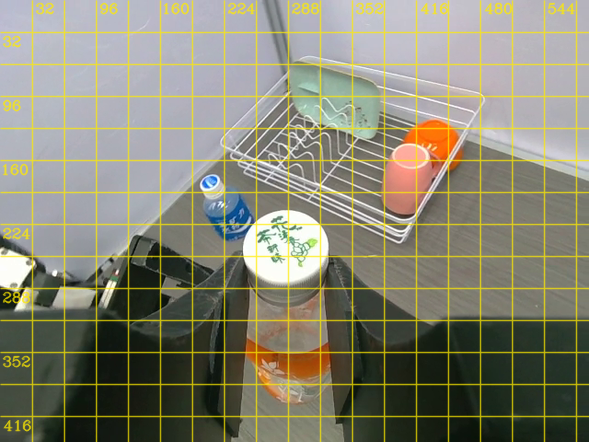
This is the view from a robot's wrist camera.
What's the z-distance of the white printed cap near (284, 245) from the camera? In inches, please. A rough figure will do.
roughly 5 inches

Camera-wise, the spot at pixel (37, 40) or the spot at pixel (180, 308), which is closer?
the spot at pixel (180, 308)

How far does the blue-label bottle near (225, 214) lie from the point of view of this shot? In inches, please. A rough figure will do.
roughly 21 inches

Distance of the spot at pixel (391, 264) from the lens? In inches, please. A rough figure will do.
roughly 24 inches

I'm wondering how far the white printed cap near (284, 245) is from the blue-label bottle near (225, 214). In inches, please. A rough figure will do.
roughly 17 inches

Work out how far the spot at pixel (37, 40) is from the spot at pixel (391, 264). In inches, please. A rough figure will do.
roughly 26 inches

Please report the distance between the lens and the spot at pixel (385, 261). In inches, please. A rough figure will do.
roughly 24 inches

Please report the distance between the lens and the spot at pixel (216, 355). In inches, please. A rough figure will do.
roughly 3 inches

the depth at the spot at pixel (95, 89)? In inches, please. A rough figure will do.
roughly 25 inches

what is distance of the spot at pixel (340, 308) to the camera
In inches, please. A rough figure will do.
roughly 4 inches

